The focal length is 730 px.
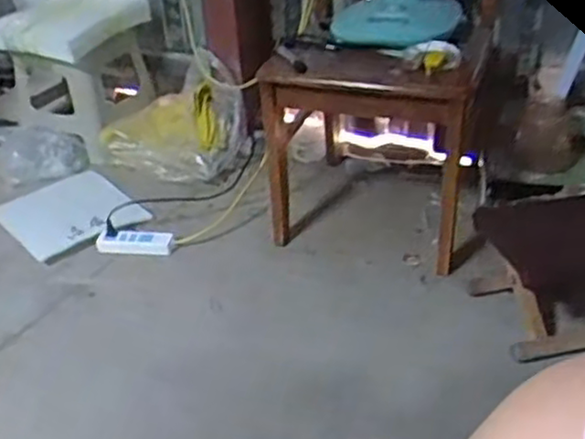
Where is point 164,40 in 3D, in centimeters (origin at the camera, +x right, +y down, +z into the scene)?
(-41.7, -58.5, 237.1)

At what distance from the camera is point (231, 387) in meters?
1.417

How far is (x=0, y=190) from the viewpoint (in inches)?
80.83

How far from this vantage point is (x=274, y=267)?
171.4cm

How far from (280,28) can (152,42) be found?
1.431 feet

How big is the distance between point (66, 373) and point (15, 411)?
117mm

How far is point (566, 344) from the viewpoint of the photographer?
135.2cm

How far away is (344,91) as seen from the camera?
55.82 inches

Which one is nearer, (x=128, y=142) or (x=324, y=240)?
(x=324, y=240)

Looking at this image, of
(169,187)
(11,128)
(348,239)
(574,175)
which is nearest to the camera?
(574,175)

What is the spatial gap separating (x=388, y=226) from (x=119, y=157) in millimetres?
860

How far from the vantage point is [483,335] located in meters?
1.478

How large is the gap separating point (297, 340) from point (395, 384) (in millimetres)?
209

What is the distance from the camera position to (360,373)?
1456 millimetres

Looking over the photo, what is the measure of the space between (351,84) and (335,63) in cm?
7.1

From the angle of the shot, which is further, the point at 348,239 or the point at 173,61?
the point at 173,61

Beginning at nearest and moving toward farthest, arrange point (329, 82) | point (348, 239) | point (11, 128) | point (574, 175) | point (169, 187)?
point (329, 82) → point (574, 175) → point (348, 239) → point (169, 187) → point (11, 128)

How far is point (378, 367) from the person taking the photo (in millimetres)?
1461

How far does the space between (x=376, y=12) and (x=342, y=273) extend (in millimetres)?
544

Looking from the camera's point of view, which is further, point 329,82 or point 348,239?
point 348,239

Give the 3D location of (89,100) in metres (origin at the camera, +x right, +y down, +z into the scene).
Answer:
(-0.648, -0.380, 2.296)

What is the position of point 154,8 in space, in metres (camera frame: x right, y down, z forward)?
(-0.450, -0.685, 2.353)

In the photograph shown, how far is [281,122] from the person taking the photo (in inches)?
80.15
